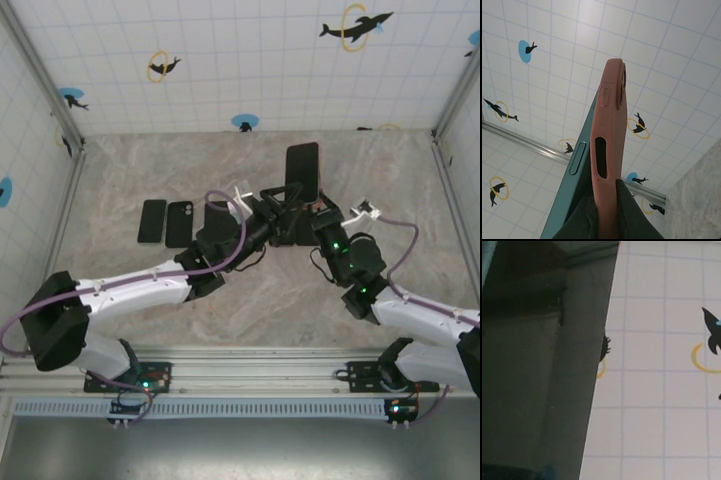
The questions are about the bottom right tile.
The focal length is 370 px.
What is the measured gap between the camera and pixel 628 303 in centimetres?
70.5

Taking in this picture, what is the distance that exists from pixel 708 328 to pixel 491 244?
64.9 centimetres

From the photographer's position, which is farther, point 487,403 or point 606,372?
point 606,372

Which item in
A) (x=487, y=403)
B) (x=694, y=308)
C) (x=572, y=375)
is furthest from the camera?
(x=694, y=308)

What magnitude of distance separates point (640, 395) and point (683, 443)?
11.1 centimetres

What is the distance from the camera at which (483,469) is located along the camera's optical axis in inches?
3.42

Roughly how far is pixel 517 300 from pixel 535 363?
0.019 meters

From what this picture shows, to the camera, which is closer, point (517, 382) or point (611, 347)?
point (517, 382)

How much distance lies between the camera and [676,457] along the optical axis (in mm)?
620

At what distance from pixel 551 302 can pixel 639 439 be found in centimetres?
54.0

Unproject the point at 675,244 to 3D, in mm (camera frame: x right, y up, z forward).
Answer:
(149, 230, 747)

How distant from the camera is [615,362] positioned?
0.668 m

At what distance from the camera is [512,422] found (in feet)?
0.322

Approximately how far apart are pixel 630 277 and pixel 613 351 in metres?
0.151

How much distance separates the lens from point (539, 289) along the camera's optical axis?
0.108 m

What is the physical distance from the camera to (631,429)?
63.3 cm

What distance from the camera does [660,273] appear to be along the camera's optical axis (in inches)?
28.59

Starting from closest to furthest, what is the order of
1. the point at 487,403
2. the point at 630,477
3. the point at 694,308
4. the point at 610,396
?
the point at 487,403
the point at 630,477
the point at 610,396
the point at 694,308

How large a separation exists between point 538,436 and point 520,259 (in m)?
0.050

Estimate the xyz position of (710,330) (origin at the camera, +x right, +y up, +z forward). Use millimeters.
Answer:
(205, 56, 694)

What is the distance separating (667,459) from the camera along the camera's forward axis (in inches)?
24.36

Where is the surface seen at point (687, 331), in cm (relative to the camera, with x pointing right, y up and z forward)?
(16.1, 5.3, 69.1)

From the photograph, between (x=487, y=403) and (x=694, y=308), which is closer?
(x=487, y=403)
